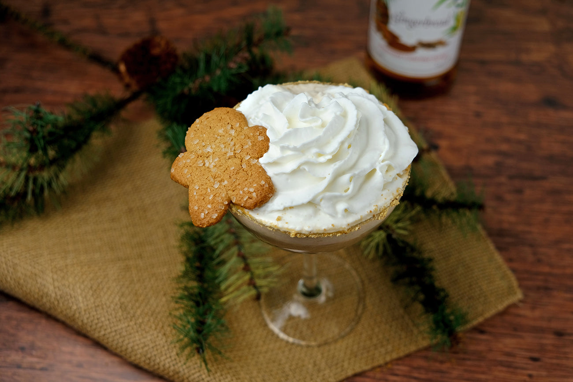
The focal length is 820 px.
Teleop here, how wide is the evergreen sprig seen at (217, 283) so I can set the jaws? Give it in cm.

5.0 cm.

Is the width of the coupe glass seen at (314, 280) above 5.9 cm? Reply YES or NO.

YES.

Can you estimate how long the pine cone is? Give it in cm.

4.2 cm.

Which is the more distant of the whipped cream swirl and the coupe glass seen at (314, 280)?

The coupe glass.

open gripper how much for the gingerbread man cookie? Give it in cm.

6.0 cm.

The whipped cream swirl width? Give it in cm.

9.0 cm.

